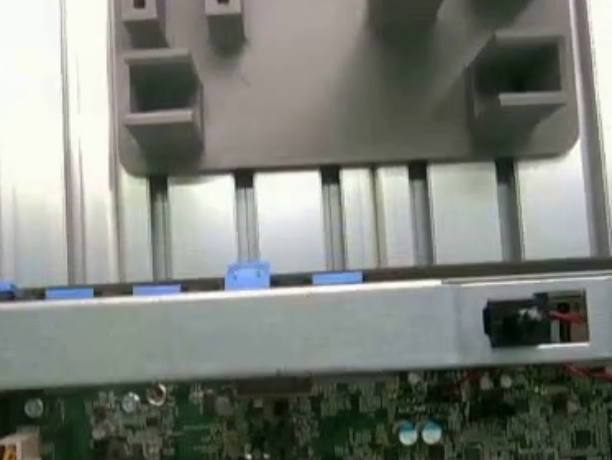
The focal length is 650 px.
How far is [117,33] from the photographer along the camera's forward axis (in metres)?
0.30

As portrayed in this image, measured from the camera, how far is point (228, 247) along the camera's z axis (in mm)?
294

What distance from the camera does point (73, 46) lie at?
305 millimetres

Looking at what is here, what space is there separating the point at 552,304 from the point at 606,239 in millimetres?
197

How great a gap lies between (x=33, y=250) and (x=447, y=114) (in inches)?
7.81

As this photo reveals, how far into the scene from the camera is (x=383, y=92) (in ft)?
1.00

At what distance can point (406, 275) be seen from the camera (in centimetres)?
28.0

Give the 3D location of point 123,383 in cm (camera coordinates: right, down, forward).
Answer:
(-3.5, 2.9, 12.0)

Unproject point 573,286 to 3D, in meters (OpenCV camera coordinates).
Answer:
(0.051, 0.011, 0.127)

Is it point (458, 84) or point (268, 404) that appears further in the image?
point (458, 84)

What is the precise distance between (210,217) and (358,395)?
4.06 inches

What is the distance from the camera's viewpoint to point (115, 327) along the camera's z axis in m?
0.12

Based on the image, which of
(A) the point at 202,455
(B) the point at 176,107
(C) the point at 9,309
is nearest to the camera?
(C) the point at 9,309

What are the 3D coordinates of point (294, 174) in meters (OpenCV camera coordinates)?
(-0.006, -0.025, 0.301)

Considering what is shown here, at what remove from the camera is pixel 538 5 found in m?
0.32

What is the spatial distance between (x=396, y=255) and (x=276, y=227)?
0.06 meters

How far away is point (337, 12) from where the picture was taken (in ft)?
1.02

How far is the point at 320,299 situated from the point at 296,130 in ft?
0.61

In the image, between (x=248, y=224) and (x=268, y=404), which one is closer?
(x=268, y=404)

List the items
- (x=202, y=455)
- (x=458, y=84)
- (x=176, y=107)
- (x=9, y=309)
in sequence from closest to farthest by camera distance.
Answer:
(x=9, y=309) → (x=202, y=455) → (x=176, y=107) → (x=458, y=84)

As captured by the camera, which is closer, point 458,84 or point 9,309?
point 9,309

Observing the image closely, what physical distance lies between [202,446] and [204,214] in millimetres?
103

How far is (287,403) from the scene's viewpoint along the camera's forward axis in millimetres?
267
